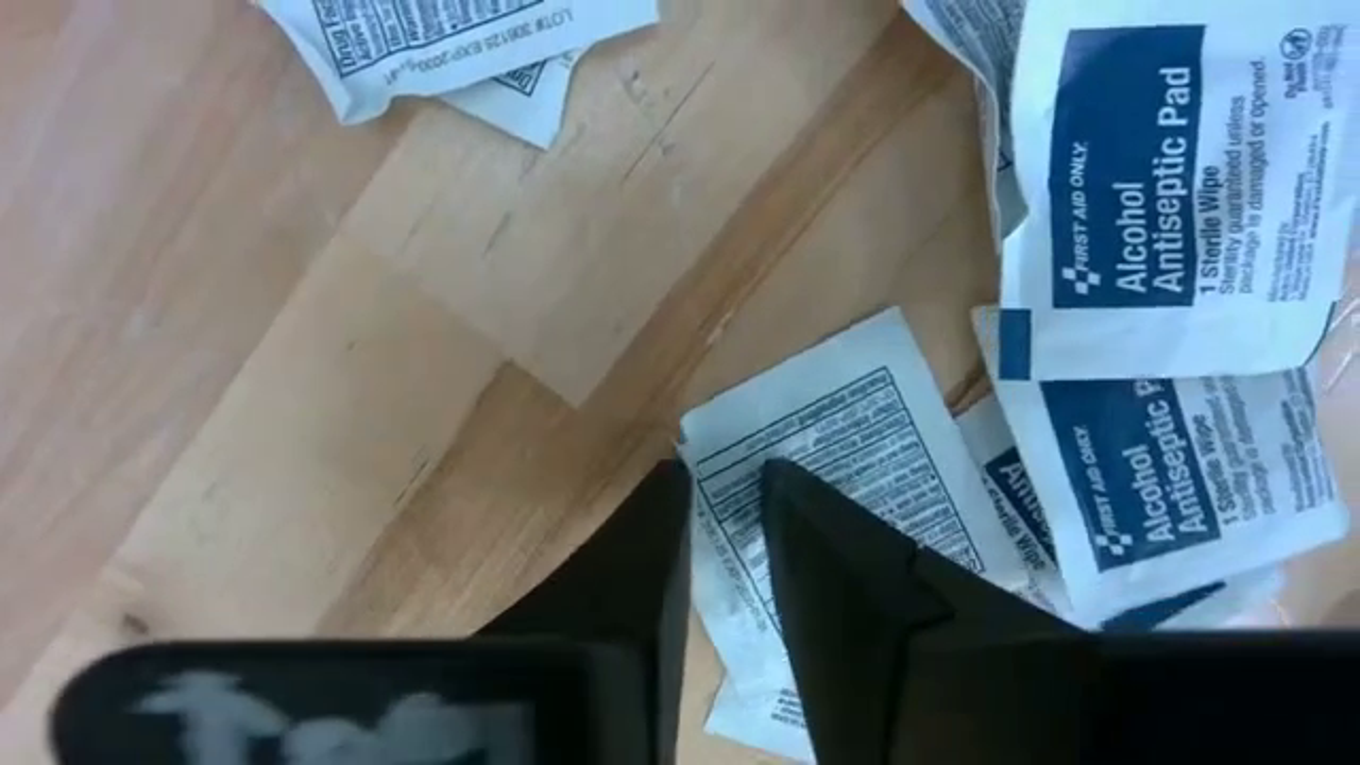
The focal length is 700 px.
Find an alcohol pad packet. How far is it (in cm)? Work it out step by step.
Pixel: (1178, 468)
Opposite edges: (1039, 504), (1314, 415)
Apparent size = √((1314 − 1039)² + (504 − 415)²) = 289 px
Actual size ≈ 4.2 cm
Distance = focal length × actual size ÷ apparent size = 700 × 4.2 ÷ 289 = 10.2 cm
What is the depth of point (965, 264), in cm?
9.9
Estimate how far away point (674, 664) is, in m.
0.076
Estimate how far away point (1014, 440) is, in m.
0.103
